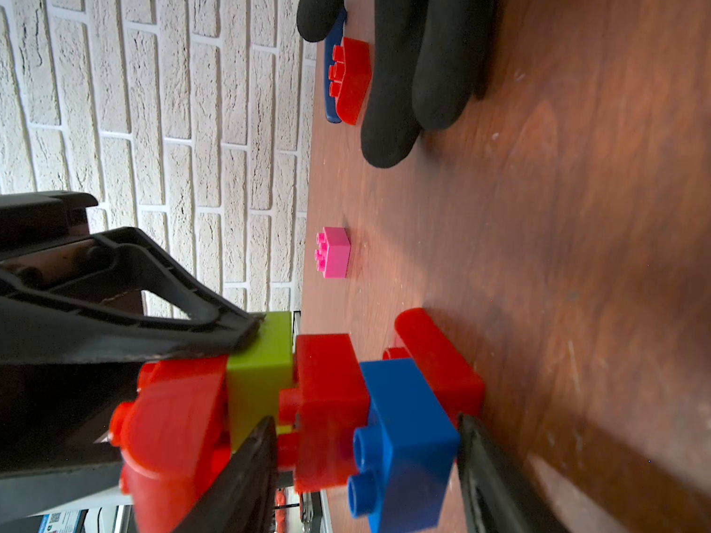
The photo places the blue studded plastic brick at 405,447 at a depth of 76 millimeters.
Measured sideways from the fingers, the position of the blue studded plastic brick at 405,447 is 8 millimeters to the right.
